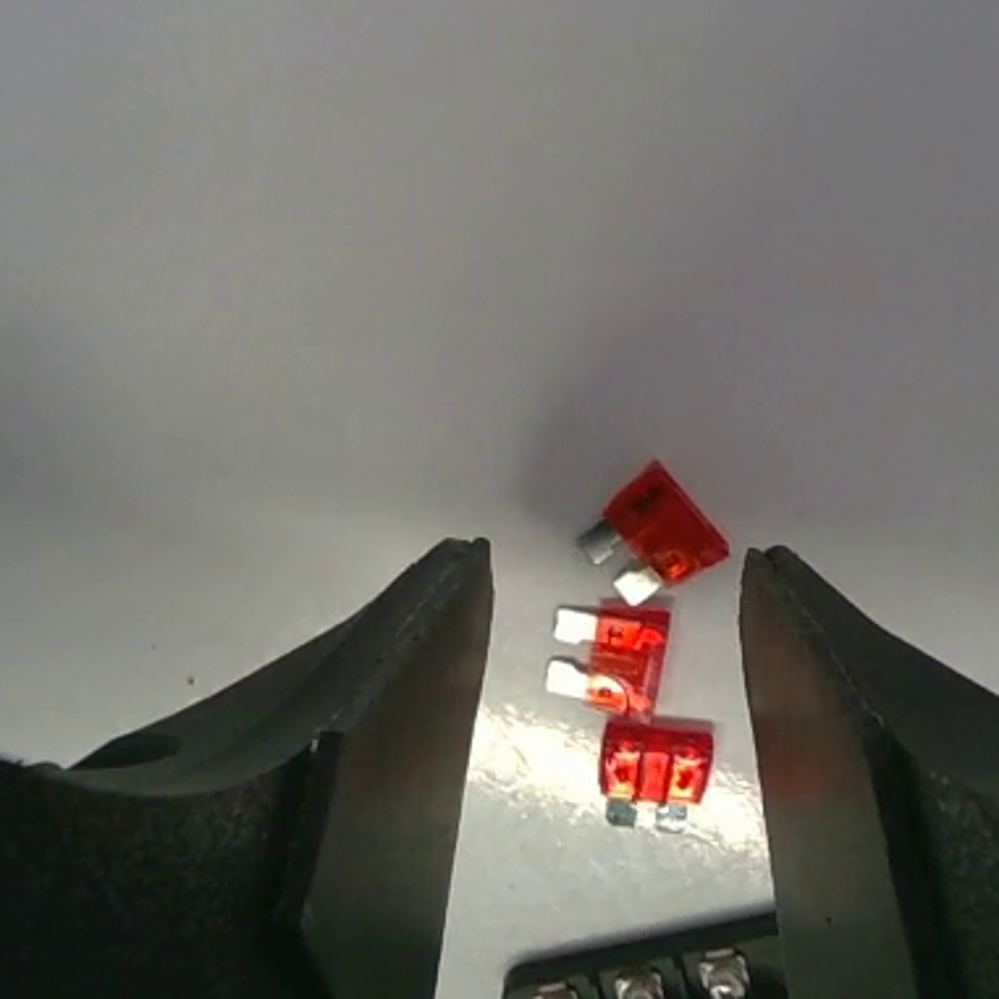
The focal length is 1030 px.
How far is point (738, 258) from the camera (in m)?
0.158
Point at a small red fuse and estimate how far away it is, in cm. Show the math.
Location: (659, 761)
Edges: (601, 760), (711, 765)
Apparent size = √((711 - 601)² + (765 - 760)²) = 110 px
Real size ≈ 1.9 cm
Distance = focal length · real size / apparent size = 1030 · 1.9 / 110 = 17.8 cm
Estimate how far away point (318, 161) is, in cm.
15.4
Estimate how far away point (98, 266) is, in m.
0.158
